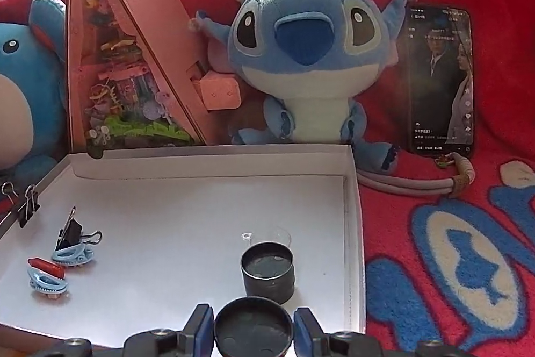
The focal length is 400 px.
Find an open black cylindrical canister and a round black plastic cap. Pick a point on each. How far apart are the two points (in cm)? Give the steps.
Open black cylindrical canister: at (268, 269), depth ≈ 25.5 cm
Round black plastic cap: at (254, 339), depth ≈ 14.4 cm
Gap across the image ≈ 1.6 cm
Depth gap = 25.5 − 14.4 = 11.1 cm
Total distance = √(gap across the image² + depth gap²) = √(1.6² + 11.1²) = 11.2 cm
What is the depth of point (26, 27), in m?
0.373
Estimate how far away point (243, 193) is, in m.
0.357
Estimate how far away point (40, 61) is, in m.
0.371
